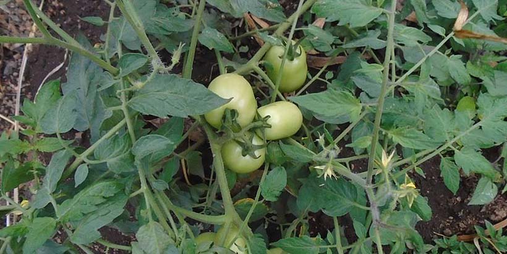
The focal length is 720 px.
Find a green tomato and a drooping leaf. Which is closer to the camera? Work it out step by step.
Green tomato: at (237, 101), depth ≈ 73.6 cm
Drooping leaf: at (174, 98), depth ≈ 61.8 cm
Depths: 61.8 < 73.6
Closer to the camera: drooping leaf
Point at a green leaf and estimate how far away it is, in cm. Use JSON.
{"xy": [85, 91], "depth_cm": 69.5}
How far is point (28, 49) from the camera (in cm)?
93.4
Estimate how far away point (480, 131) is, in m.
0.71
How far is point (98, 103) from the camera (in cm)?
69.6
